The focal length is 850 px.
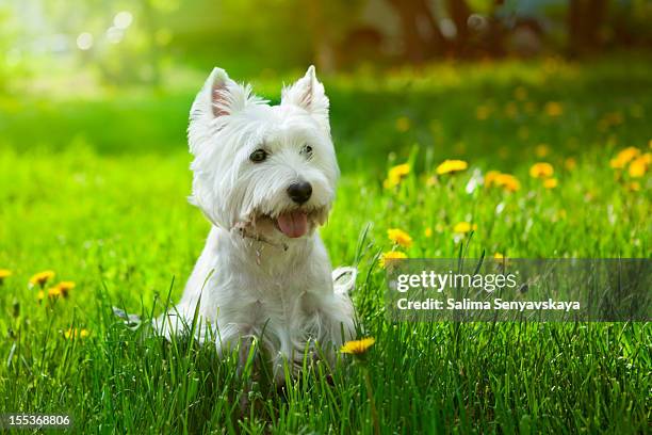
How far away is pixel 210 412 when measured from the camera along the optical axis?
9.24 ft

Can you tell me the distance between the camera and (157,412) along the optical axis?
8.67 feet

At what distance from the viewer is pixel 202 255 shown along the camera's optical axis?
10.6 feet

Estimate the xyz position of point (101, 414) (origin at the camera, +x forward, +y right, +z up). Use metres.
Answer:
(2.70, -0.72, -0.63)

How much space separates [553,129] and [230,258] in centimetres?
601

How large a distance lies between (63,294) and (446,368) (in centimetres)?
164

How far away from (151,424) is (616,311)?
1.80m

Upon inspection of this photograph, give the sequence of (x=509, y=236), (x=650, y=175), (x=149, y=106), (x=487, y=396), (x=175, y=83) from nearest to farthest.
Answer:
(x=487, y=396), (x=509, y=236), (x=650, y=175), (x=149, y=106), (x=175, y=83)

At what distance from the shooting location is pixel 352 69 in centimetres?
1669

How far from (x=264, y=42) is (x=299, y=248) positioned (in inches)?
636

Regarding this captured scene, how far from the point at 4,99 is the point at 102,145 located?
11.1 feet

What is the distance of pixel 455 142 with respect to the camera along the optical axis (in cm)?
848

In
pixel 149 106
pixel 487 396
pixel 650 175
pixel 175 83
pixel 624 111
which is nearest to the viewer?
pixel 487 396

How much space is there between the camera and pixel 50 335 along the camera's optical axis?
3.43 meters

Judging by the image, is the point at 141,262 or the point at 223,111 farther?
the point at 141,262

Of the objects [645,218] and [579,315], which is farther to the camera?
[645,218]

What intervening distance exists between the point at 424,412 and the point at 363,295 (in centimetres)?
102

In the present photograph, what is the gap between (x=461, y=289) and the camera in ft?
10.6

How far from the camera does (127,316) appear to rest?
3299 millimetres

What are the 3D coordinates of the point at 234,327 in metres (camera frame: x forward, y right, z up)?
(2.97, -0.32, -0.39)

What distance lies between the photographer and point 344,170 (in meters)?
7.27

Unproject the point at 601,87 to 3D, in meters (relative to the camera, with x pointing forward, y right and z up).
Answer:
(9.98, 3.25, 1.53)

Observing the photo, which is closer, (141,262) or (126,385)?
(126,385)
